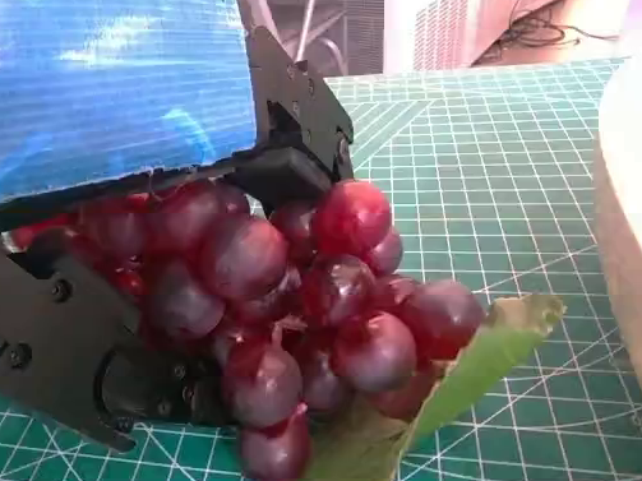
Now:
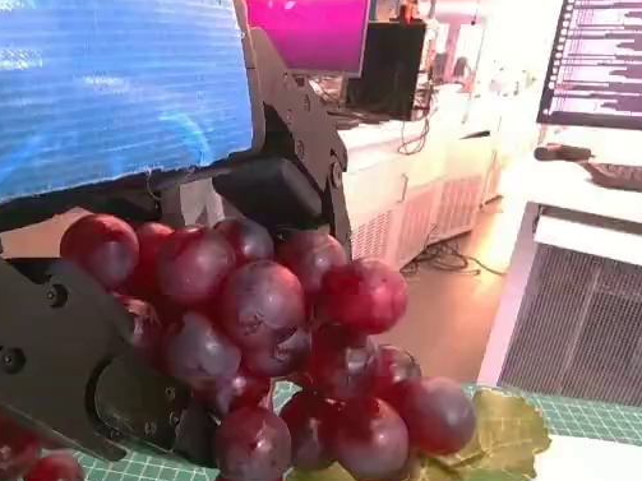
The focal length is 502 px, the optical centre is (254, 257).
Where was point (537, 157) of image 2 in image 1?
out of view
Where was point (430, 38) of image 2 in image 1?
out of view
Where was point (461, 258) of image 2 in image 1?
[556, 29]
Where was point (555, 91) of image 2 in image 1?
out of view
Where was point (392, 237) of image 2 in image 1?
[471, 14]
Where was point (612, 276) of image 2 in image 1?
out of view
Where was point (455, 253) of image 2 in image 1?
[548, 24]
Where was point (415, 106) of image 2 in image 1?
out of view
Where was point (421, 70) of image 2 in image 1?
out of view
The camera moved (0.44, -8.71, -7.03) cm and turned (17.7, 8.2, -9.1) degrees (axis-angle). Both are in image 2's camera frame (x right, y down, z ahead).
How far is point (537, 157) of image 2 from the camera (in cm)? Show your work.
Match in image 1: out of view, so can't triangulate
Depth by eye ≈ 134.5 cm
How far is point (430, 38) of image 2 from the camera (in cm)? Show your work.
Match in image 1: out of view, so can't triangulate
Depth by eye ≈ 192.7 cm
